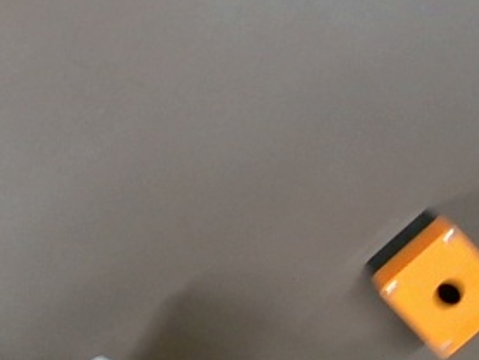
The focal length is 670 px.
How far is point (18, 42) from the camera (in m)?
0.546
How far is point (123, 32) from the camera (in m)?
0.544
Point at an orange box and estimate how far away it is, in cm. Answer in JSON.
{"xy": [431, 274], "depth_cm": 50.9}
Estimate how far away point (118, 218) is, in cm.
56.7
